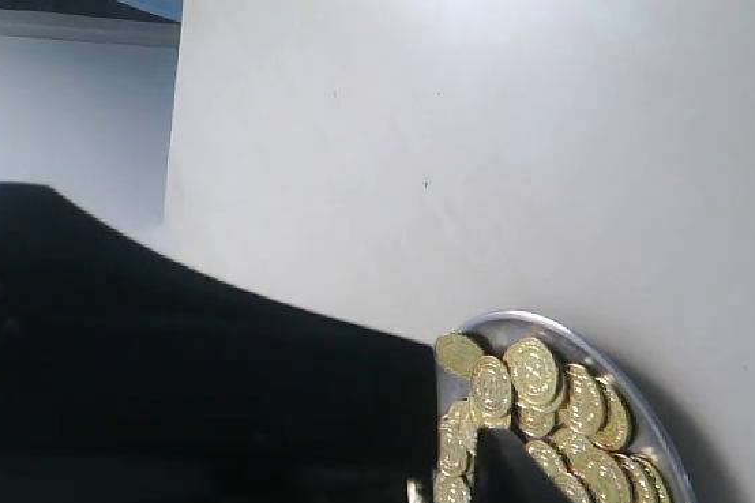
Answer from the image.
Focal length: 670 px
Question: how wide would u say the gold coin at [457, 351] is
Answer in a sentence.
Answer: Edge to edge, the gold coin at [457, 351] spans 2.7 cm.

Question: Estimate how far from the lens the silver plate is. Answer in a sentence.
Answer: The camera sees the silver plate at a depth of 36.7 cm.

